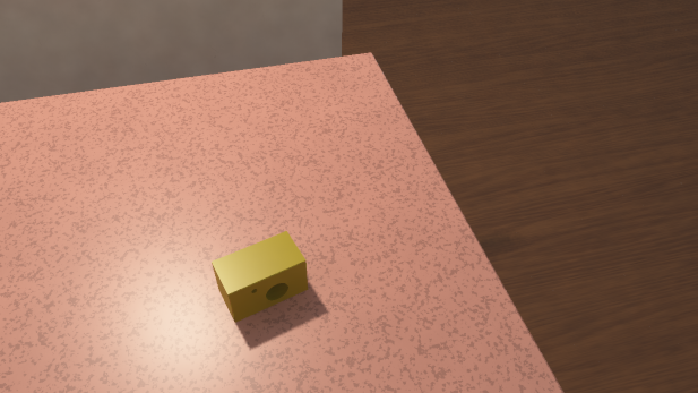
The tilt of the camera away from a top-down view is 45 deg.
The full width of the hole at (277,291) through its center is 1.8 centimetres.
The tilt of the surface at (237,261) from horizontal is 0 deg.
